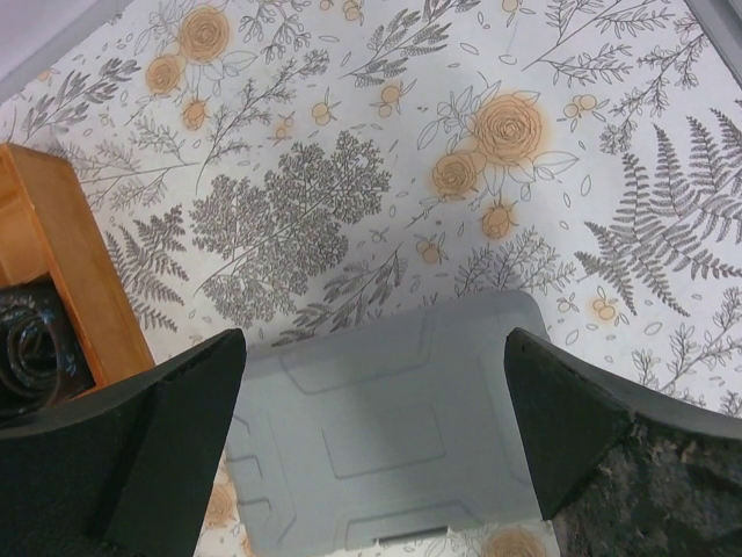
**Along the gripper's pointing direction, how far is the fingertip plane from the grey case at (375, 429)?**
0.016 m

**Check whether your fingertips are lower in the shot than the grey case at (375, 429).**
no

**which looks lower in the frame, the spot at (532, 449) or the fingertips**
the spot at (532, 449)

